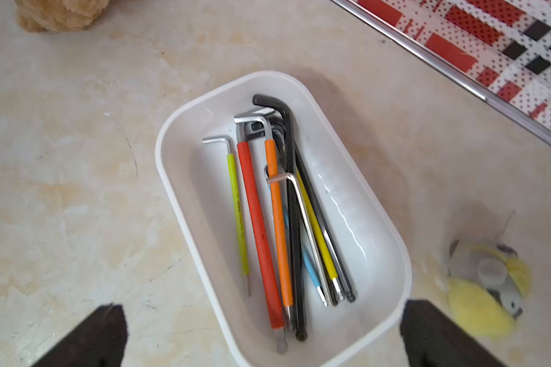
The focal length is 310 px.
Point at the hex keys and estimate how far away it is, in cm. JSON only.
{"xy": [280, 228], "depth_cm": 31.6}
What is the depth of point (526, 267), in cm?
27.5
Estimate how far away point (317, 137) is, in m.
0.336
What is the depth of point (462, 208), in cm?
34.9
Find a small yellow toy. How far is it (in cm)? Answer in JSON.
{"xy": [482, 296], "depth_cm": 27.0}
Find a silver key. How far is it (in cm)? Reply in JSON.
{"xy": [306, 223], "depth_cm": 32.2}
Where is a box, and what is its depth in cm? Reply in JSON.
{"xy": [364, 216], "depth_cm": 31.5}
